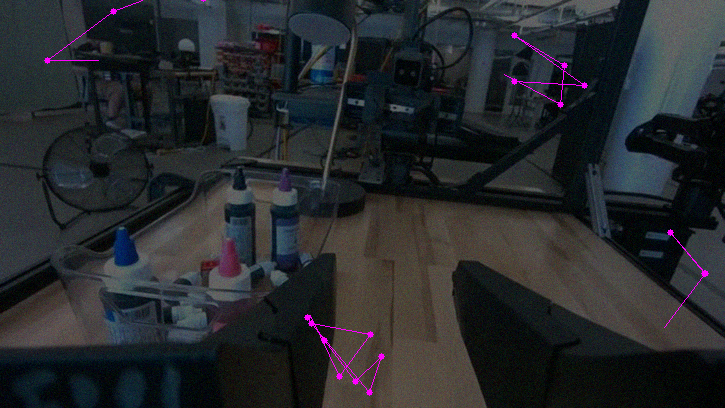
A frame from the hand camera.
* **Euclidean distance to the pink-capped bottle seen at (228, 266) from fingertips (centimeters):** 17
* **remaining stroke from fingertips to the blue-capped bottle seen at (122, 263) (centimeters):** 13
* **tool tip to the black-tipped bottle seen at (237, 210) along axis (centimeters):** 22
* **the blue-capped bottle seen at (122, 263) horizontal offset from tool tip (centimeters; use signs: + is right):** -18
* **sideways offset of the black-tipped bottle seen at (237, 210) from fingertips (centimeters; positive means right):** -13
